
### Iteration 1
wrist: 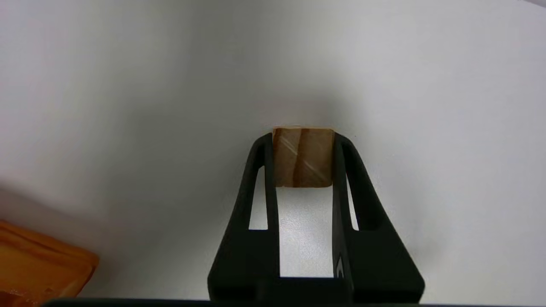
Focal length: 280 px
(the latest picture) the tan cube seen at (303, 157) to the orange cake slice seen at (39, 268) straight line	0.110 meters

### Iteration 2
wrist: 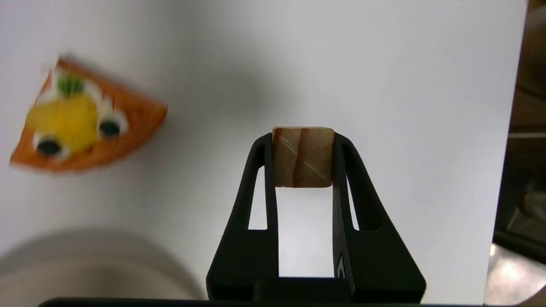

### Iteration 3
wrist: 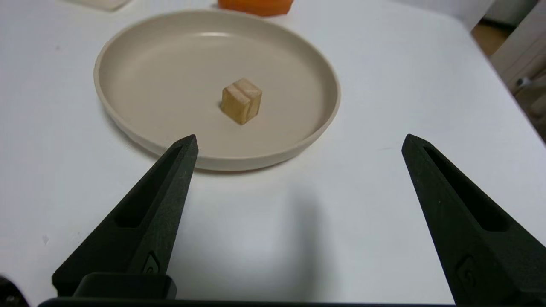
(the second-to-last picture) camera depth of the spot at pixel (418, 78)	0.276 meters
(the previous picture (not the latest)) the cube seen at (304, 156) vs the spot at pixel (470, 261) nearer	the cube seen at (304, 156)
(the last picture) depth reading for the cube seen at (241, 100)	0.232 meters
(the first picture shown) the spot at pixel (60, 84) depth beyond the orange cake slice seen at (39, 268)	0.023 meters
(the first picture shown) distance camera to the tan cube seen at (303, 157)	0.126 meters
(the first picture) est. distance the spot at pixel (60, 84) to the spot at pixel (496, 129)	0.240 meters
